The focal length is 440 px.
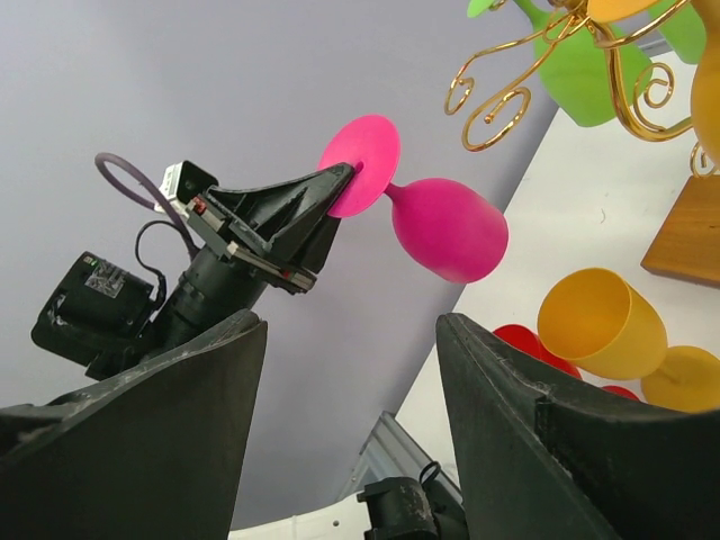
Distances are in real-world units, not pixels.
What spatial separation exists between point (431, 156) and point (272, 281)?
51.9cm

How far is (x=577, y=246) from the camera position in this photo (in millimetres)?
616

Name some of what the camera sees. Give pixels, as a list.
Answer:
- pink wine glass (450, 231)

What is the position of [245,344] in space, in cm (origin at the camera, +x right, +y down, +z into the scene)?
(-3.1, 2.2, 12.5)

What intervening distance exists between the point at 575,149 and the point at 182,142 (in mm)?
605

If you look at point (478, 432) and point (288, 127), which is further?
point (288, 127)

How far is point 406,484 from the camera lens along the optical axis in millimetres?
492

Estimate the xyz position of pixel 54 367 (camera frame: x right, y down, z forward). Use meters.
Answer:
(-0.413, 0.137, 0.596)

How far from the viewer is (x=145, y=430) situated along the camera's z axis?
0.07 metres

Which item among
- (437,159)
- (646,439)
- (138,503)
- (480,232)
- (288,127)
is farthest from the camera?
(437,159)

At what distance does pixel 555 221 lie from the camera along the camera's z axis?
2.214 feet

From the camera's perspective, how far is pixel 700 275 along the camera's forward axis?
1.445 ft

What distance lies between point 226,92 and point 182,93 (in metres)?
0.06

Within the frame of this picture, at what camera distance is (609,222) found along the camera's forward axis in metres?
0.59

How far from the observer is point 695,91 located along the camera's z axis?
24.6 centimetres

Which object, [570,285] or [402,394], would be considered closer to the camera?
[570,285]

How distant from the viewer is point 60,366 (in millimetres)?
597

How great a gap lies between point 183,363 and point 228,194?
0.25 m
